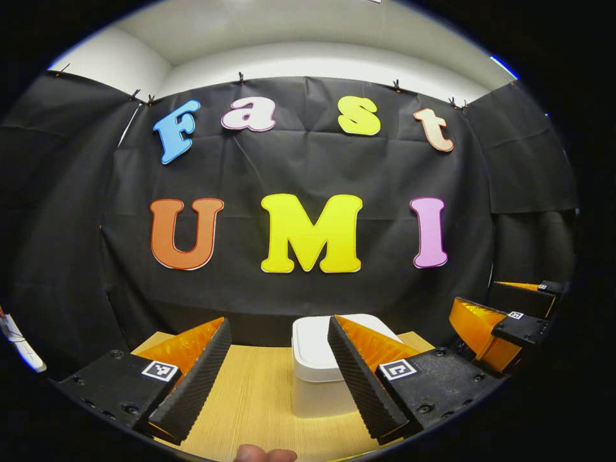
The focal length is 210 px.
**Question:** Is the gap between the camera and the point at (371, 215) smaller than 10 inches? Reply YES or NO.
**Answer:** NO.

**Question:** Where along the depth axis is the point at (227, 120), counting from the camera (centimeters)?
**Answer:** Approx. 68.5 centimeters.

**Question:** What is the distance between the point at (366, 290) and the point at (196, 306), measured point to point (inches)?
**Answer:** Approx. 24.8 inches.

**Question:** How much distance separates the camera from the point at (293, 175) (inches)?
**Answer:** Approx. 28.0 inches.

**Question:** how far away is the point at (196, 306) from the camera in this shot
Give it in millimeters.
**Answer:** Approx. 630 millimeters.

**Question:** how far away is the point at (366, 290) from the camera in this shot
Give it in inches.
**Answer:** Approx. 27.3 inches.

